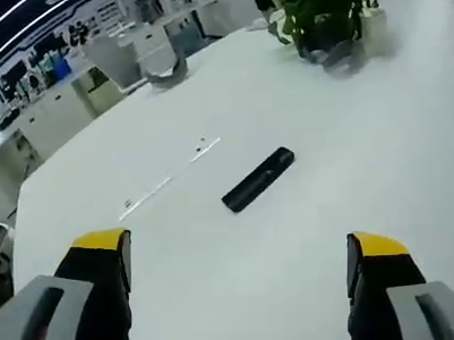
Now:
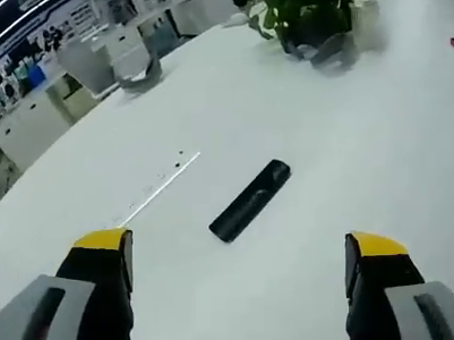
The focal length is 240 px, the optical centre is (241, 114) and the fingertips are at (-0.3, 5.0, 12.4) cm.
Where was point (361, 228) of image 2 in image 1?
[363, 226]
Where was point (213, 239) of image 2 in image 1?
[223, 212]
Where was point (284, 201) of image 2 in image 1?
[288, 184]
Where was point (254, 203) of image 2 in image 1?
[263, 180]
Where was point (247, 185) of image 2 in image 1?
[258, 165]
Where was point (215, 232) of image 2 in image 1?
[227, 204]
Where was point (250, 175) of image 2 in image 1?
[261, 159]
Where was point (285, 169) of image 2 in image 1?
[290, 155]
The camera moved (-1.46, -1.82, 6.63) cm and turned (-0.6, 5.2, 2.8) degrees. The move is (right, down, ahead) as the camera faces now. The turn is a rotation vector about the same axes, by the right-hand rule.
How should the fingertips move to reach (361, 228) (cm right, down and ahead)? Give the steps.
In image 1: (363, 226)
Lens distortion: too large to triangulate
Estimated depth ≈ 25.5 cm
Right of the camera ≈ 15.5 cm
Down from the camera ≈ 14.6 cm
Offset = (right, down, depth) - fingertips = (15.5, 14.6, 25.5) - (-0.3, 5.0, 12.4) = (15.8, 9.6, 13.1) cm
Between the fingers? no
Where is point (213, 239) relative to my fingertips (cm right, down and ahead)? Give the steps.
In image 1: (223, 212)
Lens distortion: too large to triangulate
Estimated depth ≈ 30.7 cm
Right of the camera ≈ -3.9 cm
Down from the camera ≈ 17.8 cm
Offset = (right, down, depth) - fingertips = (-3.9, 17.8, 30.7) - (-0.3, 5.0, 12.4) = (-3.6, 12.8, 18.3) cm
Between the fingers? no
